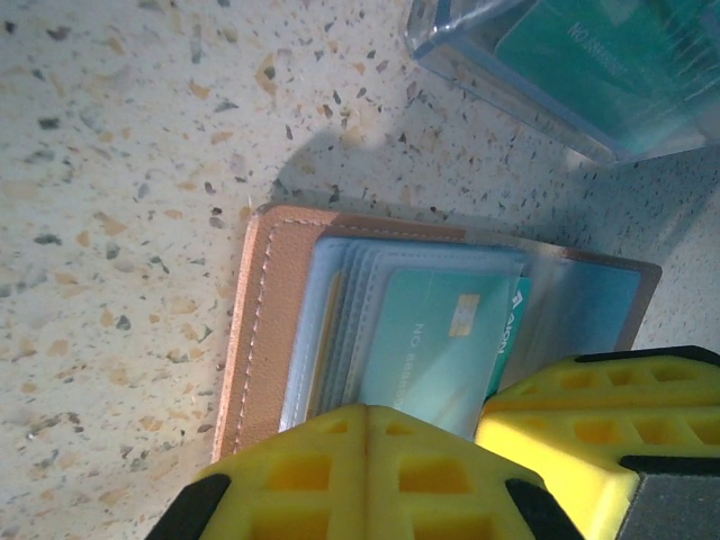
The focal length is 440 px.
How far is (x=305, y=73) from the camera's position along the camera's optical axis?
0.251ft

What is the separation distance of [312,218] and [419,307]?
31 millimetres

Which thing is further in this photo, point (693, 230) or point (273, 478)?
point (693, 230)

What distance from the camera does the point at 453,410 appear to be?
0.114 metres

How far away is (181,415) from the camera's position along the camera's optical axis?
0.271 feet

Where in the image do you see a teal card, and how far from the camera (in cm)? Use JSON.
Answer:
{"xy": [585, 68], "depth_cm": 10.2}

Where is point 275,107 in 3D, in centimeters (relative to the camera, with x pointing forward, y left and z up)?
(7.5, 1.5, 2.8)

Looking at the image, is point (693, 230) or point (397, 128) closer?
point (397, 128)

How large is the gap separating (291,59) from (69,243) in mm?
46

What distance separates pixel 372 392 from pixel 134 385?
1.83 inches

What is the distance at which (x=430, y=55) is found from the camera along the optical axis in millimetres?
90

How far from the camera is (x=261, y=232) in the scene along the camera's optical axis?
7.6cm

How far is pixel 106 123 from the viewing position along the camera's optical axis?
0.061m

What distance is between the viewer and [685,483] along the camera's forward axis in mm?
84

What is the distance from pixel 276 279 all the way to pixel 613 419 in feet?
0.282

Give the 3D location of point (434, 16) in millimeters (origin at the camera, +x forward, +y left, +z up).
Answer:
(87, -15, 51)

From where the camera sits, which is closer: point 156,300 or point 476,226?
point 156,300

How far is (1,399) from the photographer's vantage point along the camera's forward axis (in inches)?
2.51
